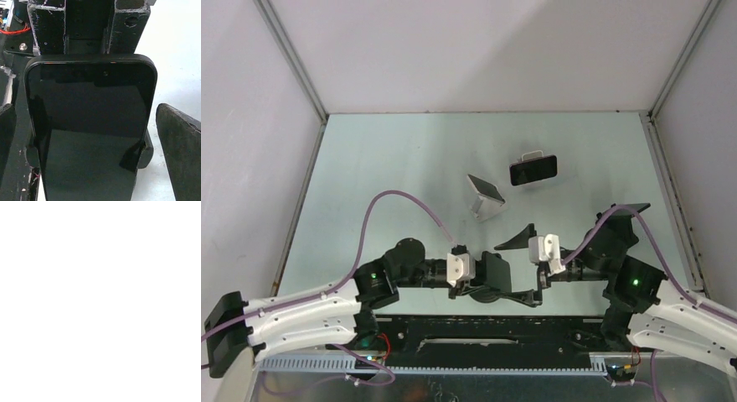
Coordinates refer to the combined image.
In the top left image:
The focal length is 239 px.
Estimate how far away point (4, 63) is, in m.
0.429
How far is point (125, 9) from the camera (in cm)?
13.7
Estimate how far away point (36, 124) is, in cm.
14.1
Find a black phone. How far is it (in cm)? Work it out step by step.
Pixel: (90, 130)
Edge pixels: (35, 139), (146, 130)
Size in pixels = √((146 - 35)² + (139 - 130)²) = 111 px
Physical size ≈ 7.0 cm
Distance = focal length × physical size / size in pixels = 239 × 7.0 / 111 = 15.1 cm
